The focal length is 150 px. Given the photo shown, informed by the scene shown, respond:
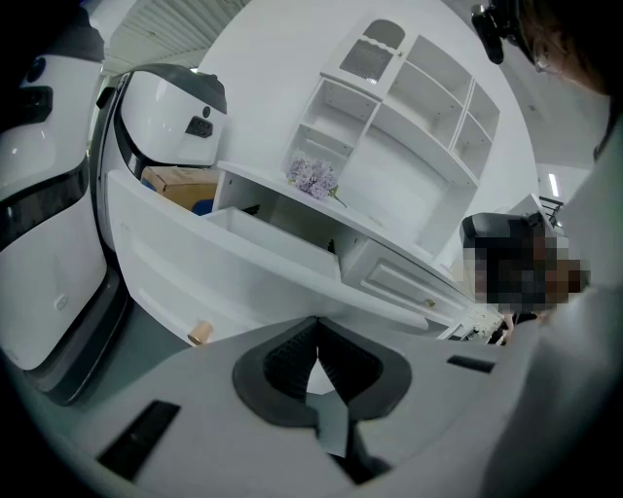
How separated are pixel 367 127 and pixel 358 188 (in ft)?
1.18

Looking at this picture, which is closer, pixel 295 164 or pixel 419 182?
pixel 295 164

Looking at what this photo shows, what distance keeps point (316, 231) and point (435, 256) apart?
0.74 m

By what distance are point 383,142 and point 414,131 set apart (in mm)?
215

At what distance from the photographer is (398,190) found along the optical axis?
0.81 metres

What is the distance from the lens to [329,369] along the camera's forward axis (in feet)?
0.29

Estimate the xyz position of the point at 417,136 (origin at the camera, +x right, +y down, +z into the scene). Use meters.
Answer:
(0.516, -0.555, 0.540)

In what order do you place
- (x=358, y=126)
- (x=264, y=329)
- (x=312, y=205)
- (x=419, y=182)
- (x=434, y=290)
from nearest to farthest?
(x=264, y=329) → (x=312, y=205) → (x=434, y=290) → (x=358, y=126) → (x=419, y=182)

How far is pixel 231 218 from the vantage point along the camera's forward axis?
0.38 m

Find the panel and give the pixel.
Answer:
(185, 277)

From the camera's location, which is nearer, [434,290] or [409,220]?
[434,290]

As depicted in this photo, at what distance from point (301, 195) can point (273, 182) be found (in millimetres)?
68

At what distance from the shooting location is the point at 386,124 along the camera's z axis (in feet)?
1.95

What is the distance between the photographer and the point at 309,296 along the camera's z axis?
0.10 m

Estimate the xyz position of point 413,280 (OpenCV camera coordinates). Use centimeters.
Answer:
(28.1, 9.5, 36.5)

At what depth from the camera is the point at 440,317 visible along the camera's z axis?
0.42 m

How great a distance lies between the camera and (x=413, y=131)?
20.56 inches

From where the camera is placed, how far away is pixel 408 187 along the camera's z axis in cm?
79.7
